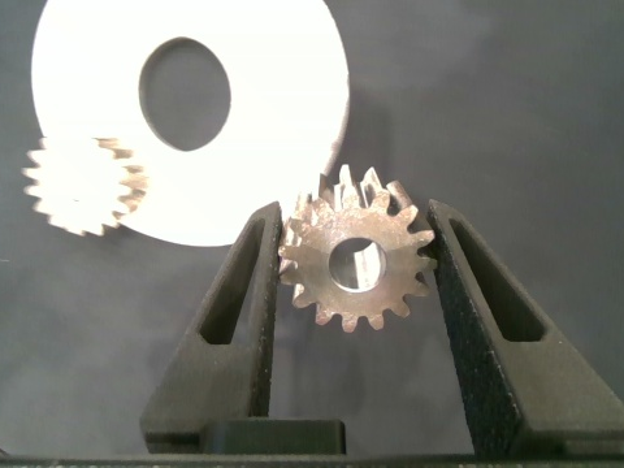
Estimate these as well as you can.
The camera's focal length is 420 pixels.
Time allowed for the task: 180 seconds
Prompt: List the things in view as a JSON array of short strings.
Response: ["metal gear", "small gear", "white disc with a hole", "black gripper fingers", "dark grey surface"]

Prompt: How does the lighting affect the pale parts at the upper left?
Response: They look overexposed and washed out

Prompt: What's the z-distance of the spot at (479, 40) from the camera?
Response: 7 inches

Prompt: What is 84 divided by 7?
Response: 84 divided by 7 is 12.

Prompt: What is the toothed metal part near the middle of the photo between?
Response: The two black gripper fingers

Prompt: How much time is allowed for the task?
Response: The time allowed is 180 seconds.

